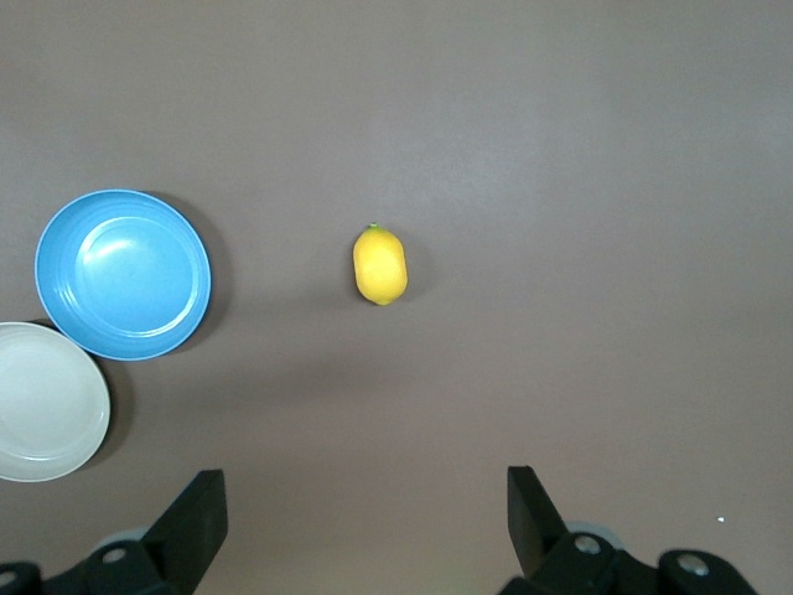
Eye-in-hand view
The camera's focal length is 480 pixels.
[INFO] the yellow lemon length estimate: 0.09 m
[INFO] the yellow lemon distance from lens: 0.52 m
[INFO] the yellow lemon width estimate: 0.06 m
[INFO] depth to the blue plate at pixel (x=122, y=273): 0.57 m
